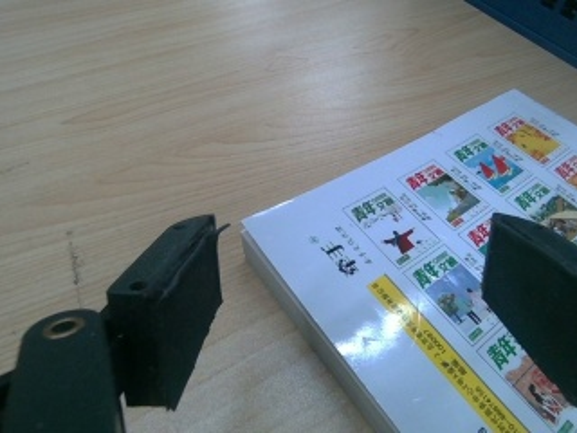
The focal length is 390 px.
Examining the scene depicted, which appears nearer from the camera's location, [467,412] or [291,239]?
[467,412]

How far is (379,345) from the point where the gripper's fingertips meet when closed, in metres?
0.040

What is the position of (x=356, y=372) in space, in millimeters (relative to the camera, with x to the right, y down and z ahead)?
(21, 49, 122)

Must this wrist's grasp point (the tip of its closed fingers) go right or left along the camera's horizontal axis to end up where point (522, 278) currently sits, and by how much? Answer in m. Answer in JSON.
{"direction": "right", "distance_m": 0.036}

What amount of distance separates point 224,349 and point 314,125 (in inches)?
5.32

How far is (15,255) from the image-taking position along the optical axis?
17.5cm

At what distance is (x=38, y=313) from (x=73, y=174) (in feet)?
0.247

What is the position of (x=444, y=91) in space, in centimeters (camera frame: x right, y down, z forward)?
(10.2, -8.2, 24.9)

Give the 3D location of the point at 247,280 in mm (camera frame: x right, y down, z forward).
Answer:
(-17, 27, 167)

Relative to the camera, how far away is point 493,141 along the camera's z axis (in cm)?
19.3

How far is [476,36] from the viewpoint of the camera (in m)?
0.292

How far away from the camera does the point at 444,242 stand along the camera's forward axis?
0.508 ft

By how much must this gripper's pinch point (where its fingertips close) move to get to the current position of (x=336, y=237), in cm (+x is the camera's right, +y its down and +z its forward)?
(0.3, 0.1, 4.1)

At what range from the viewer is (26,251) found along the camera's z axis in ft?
0.577

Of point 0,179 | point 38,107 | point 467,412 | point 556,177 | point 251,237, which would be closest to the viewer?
point 467,412

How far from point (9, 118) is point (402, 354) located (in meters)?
0.243

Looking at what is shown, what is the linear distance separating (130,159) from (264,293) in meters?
0.106

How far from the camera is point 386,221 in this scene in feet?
0.526

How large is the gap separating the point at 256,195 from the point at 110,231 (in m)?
0.069

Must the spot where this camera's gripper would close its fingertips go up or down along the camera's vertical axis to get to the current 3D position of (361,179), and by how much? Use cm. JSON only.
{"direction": "up", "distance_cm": 2.4}

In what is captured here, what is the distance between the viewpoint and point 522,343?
0.280ft

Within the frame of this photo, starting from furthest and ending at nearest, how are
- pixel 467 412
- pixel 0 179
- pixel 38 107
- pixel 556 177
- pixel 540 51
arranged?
pixel 540 51, pixel 38 107, pixel 0 179, pixel 556 177, pixel 467 412

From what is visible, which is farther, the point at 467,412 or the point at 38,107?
the point at 38,107

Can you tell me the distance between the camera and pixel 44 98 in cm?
24.1

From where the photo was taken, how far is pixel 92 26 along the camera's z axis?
0.963ft

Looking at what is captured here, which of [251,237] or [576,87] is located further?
[576,87]

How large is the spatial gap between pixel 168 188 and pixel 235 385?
10.2cm
